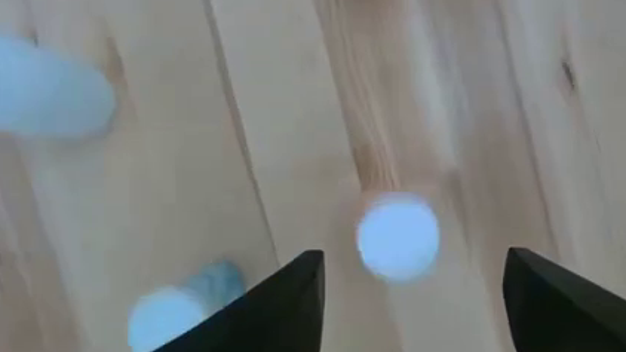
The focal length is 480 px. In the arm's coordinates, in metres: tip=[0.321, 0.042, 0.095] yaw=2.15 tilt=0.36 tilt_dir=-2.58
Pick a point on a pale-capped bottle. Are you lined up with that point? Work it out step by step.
Pale-capped bottle: pixel (398, 238)
Where the gripper would land: (401, 246)
Offset right in the picture: about -0.001 m
Offset up in the picture: about 0.002 m
Picture right, in the arm's axes = (cos(yaw), sin(yaw)) = (cos(2.15), sin(2.15)) = (-0.547, 0.837)
Picture up, in the arm's axes = (-sin(yaw), cos(yaw)) = (-0.837, -0.547)
Move = offset right * picture right + offset up * picture up = -0.001 * (-0.547, 0.837) + 0.002 * (-0.837, -0.547) = (-0.001, -0.002) m
Target = tip + move = (0.321, 0.042) + (-0.001, -0.002) = (0.320, 0.040) m
Distance to move = sqrt((-0.001)^2 + (-0.002)^2) = 0.002 m
Lined up (within 0.02 m)? 0.002 < 0.02, so yes
